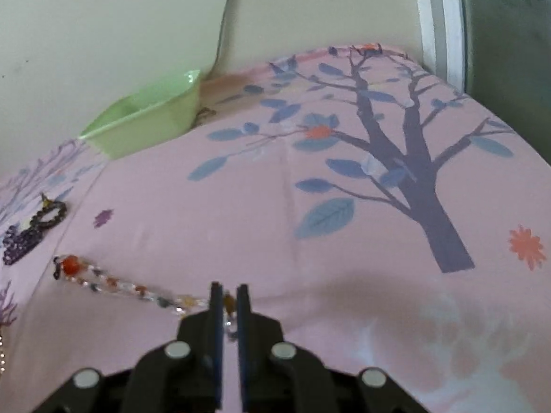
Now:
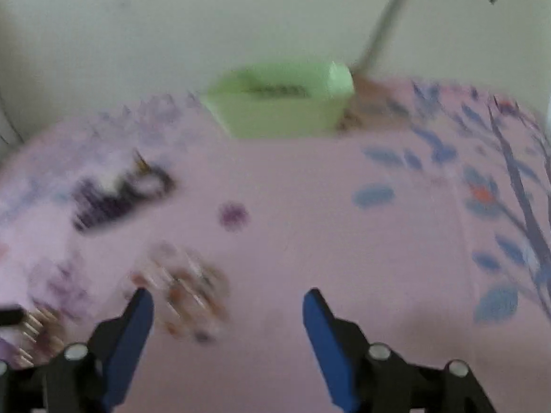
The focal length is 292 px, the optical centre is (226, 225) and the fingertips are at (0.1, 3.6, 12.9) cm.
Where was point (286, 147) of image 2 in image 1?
[148, 153]
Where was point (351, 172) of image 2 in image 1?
[193, 155]
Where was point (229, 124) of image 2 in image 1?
[103, 148]
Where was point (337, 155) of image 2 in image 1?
[185, 146]
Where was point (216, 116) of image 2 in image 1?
[94, 146]
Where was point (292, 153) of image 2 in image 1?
[152, 157]
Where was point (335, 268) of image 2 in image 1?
[169, 231]
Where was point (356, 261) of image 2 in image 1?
[185, 221]
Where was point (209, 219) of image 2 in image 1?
[88, 226]
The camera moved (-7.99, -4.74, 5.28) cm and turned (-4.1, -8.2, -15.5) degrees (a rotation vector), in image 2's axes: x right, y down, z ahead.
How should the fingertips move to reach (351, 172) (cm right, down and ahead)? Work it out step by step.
Same point in image 1: (193, 155)
Lens distortion: too large to triangulate
Estimated depth ~ 24.0 cm
Right of the camera ~ 11.1 cm
Down from the camera ~ -4.8 cm
From the fingertips = (right, down, depth) - fingertips = (11.1, -4.8, 24.0) - (0.1, 3.6, 12.9) = (11.0, -8.4, 11.1) cm
Between the fingers? no
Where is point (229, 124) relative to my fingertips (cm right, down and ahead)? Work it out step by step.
Same point in image 1: (103, 148)
Lens distortion: too large to triangulate
Estimated depth ~ 31.7 cm
Right of the camera ~ 0.3 cm
Down from the camera ~ -11.5 cm
From the fingertips = (right, down, depth) - fingertips = (0.3, -11.5, 31.7) - (0.1, 3.6, 12.9) = (0.2, -15.1, 18.8) cm
Between the fingers? no
